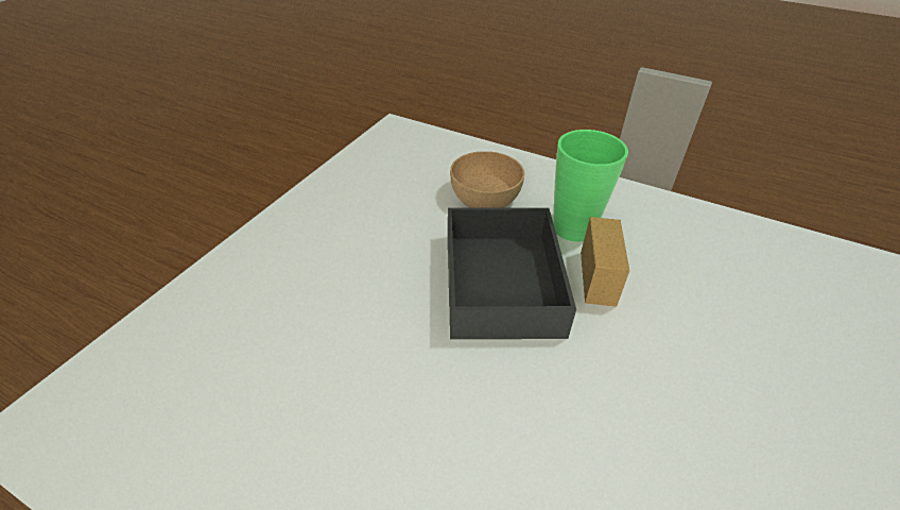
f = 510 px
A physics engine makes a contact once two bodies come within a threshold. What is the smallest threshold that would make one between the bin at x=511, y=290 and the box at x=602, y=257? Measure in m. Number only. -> 0.023
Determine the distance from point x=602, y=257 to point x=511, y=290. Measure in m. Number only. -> 0.087
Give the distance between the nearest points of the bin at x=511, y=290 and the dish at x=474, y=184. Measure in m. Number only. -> 0.028
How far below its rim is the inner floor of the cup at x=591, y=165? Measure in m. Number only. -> 0.096
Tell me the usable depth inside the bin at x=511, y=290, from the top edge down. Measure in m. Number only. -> 0.034
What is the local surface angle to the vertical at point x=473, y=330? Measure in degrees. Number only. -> 0
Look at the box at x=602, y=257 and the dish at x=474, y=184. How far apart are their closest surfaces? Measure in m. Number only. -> 0.090
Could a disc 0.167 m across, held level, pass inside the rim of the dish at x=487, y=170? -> no
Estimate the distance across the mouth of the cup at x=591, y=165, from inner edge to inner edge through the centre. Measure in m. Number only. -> 0.059
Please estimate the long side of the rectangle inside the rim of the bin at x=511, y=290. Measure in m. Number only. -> 0.126
